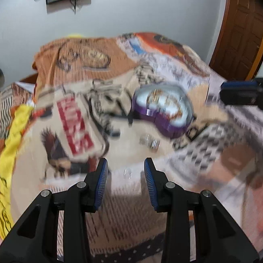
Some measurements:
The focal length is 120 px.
How far back from the lens is the purple heart-shaped jewelry box at pixel (163, 110)?
Options: 6 cm | 9 cm | 19 cm | 13 cm
19 cm
Estimate depth: the spot at (168, 104).
Options: 11 cm | 20 cm
20 cm
Could you estimate how far the spot at (190, 36) is from the camera?
Options: 82 cm | 273 cm | 122 cm | 183 cm
122 cm
how far apart the spot at (62, 190) and the purple heart-shaped jewelry box at pixel (163, 110)
Options: 9 cm | 19 cm | 2 cm | 4 cm
19 cm
Relative to the spot at (62, 190), how far back does the spot at (125, 93) sit?
Options: 28 cm | 9 cm | 16 cm | 5 cm
9 cm
